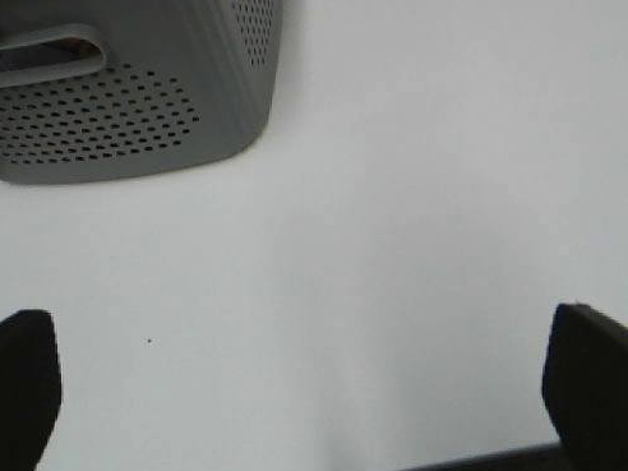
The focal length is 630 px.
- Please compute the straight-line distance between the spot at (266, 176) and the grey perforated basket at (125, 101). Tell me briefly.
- About 4.5 inches.
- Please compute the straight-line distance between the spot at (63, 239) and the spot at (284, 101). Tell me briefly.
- About 7.6 inches.
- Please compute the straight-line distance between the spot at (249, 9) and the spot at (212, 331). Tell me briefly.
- About 8.5 inches.
